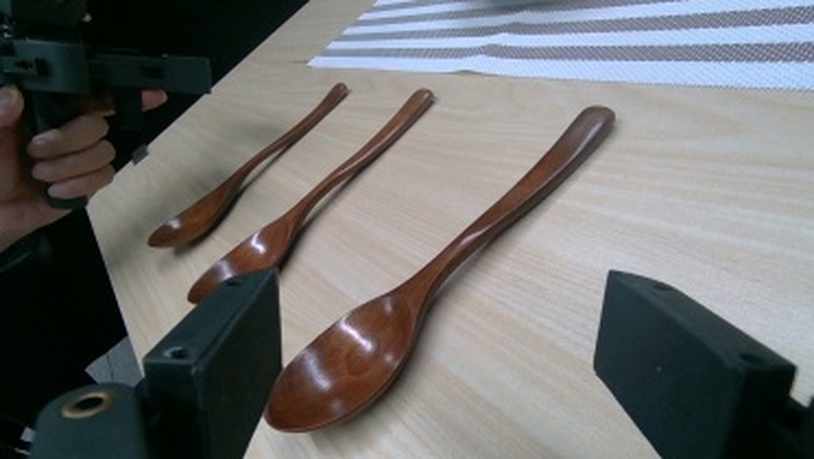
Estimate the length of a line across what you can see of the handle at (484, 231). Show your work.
Real span ~ 11.2 cm
Endpoints: (416, 297), (610, 110)
Apparent span = sqrt((610 - 416)**2 + (297 - 110)**2) = 269 px
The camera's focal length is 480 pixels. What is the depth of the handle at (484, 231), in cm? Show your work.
Depth = focal length * real span / apparent span = 480 * 11.2 / 269 = 20.0 cm
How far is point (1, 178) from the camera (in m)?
0.31
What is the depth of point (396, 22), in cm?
41.0
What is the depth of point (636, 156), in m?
0.18
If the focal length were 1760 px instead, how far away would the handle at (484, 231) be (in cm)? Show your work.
Depth = focal length * real span / apparent span = 1760 * 11.2 / 269 = 73.3 cm
